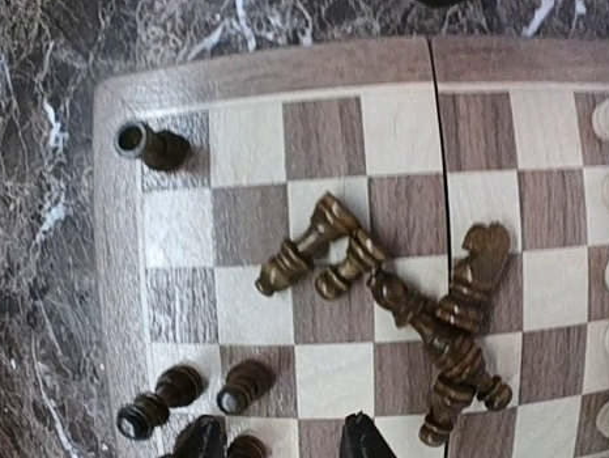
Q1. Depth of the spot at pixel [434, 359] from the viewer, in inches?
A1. 6 in.

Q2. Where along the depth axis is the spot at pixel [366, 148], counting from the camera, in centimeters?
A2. 16 cm.

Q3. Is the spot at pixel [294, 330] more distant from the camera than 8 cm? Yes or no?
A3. Yes.

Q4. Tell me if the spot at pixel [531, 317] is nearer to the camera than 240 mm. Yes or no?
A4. Yes.

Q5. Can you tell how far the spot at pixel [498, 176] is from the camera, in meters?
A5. 0.16 m.

